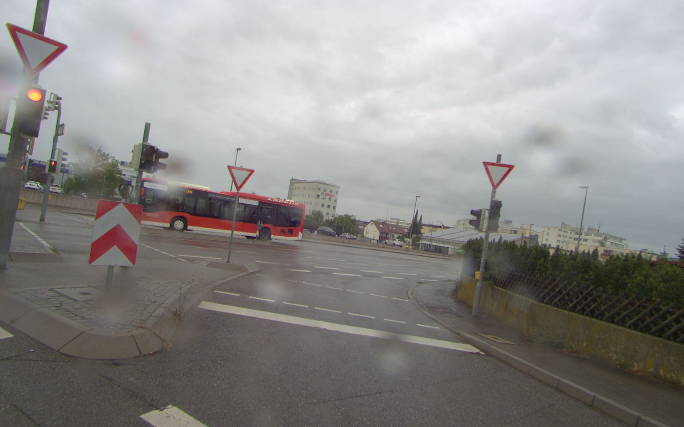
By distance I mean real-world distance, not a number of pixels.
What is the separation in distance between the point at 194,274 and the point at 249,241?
15.1 m

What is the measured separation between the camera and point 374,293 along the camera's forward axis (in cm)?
1154

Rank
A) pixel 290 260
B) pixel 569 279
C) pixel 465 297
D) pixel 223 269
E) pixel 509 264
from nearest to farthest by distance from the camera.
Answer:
pixel 569 279
pixel 509 264
pixel 223 269
pixel 465 297
pixel 290 260

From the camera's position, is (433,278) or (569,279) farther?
(433,278)

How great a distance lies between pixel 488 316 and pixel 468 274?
8.19 feet

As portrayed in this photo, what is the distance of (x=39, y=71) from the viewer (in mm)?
6585

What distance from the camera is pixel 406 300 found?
37.4ft

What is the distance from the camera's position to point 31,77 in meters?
6.52

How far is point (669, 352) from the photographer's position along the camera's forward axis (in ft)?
18.3

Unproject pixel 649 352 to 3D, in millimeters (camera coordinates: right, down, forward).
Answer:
(4854, 2122, 5839)

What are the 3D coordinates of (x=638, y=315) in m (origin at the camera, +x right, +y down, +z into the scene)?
(5.06, 1.68, 6.33)

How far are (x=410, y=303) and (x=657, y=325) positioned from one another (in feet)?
19.4

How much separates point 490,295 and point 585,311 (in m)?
3.09

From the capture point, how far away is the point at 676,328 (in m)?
5.65

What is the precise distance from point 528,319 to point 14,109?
10498mm

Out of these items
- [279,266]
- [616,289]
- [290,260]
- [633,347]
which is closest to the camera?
[633,347]

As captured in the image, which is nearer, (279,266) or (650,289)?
(650,289)

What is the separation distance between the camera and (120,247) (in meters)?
4.54

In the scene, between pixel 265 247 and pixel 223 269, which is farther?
pixel 265 247

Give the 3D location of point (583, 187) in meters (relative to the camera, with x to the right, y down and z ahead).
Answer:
(19.36, -2.00, 30.02)

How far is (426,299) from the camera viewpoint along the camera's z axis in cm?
1213

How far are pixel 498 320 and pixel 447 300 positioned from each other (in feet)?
10.3

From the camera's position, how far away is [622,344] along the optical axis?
620 cm
